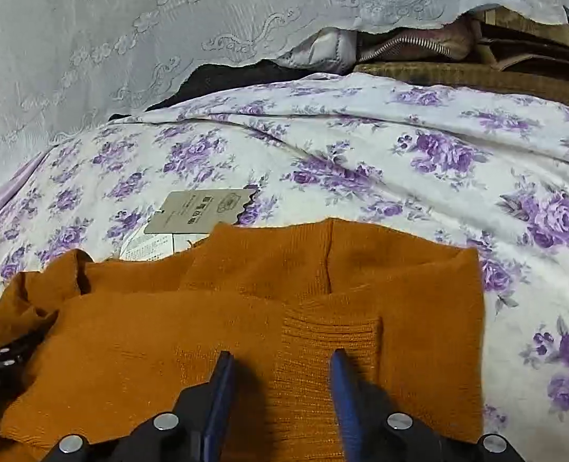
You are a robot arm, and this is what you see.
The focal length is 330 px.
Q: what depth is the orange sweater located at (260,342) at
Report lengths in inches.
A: Approximately 4.8 in.
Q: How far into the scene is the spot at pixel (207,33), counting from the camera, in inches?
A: Maybe 17.9 in.
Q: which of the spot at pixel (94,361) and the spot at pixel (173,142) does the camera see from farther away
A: Looks like the spot at pixel (173,142).
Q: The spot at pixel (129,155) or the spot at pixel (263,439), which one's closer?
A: Should be the spot at pixel (263,439).
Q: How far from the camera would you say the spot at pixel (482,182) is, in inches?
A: The depth is 6.9 in.
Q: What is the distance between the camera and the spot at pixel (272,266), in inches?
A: About 5.8 in.
